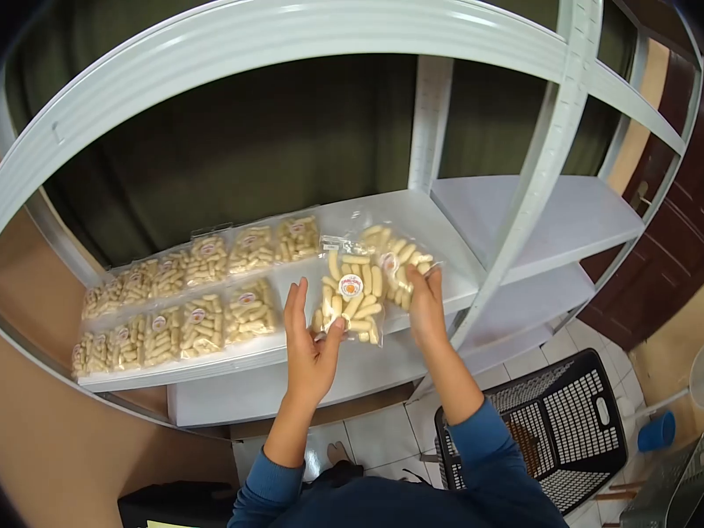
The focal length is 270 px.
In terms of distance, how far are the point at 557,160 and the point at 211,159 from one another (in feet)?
1.755

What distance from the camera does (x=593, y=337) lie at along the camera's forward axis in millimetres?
1394

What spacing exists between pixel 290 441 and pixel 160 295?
366 millimetres

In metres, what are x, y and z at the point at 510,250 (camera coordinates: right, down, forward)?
(0.229, -0.021, 0.345)

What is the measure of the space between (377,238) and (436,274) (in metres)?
0.093

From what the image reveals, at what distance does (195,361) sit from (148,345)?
3.77 inches

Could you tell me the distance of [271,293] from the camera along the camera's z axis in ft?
1.367

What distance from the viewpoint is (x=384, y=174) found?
1.837ft

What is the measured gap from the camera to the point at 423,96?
437mm

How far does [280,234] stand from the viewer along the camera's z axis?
0.512m

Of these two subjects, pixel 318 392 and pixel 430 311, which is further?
pixel 430 311

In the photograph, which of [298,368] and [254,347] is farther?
[254,347]

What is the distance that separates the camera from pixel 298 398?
26.7cm

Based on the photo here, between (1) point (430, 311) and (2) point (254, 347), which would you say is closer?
(1) point (430, 311)

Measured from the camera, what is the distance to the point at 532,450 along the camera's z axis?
61.9 cm

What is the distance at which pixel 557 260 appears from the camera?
489 mm

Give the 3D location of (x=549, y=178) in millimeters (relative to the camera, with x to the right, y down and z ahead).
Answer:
(242, -110, 257)

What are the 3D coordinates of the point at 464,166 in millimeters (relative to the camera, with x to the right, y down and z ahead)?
(275, -243, 596)

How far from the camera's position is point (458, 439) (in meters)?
0.279

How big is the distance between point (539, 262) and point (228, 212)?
2.200 ft

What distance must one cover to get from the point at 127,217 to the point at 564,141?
0.764 m
